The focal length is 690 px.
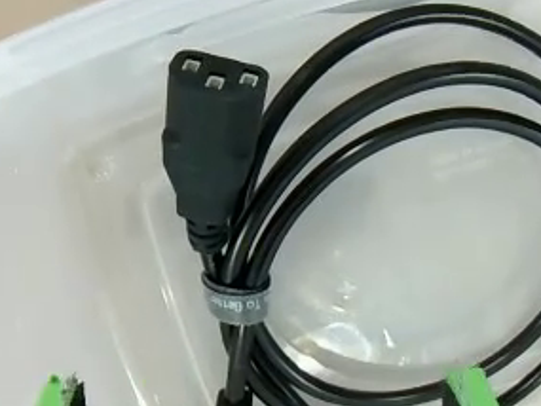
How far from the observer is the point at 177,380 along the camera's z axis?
0.847ft

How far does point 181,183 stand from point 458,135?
0.117 metres

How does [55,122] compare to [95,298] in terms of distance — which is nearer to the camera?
[55,122]

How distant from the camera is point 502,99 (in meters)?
0.237

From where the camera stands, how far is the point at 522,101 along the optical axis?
0.776 feet

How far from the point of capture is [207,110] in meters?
0.162

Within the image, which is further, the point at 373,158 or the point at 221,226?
the point at 373,158

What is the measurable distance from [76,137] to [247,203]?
64 mm

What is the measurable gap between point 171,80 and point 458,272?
147 mm

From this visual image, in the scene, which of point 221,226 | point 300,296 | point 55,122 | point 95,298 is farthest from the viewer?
point 300,296

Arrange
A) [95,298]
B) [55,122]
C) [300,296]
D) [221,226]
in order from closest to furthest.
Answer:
[221,226] → [55,122] → [95,298] → [300,296]

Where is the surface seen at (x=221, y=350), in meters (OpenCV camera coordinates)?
(-0.019, 0.056, 0.257)

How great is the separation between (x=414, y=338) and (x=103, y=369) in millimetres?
120

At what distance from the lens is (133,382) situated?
0.253m

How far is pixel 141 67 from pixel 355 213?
0.093 meters

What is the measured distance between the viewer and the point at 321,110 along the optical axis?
0.231 meters

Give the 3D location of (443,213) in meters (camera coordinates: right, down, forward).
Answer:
(0.065, 0.004, 0.252)

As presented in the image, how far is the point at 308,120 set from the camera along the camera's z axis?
9.13 inches

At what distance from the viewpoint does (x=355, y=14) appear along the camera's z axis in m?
0.223

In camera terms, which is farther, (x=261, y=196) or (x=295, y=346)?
(x=295, y=346)

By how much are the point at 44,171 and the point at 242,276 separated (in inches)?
2.86

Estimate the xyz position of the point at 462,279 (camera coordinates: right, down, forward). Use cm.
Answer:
(7.4, 3.0, 25.8)

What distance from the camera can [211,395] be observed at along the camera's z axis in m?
0.259
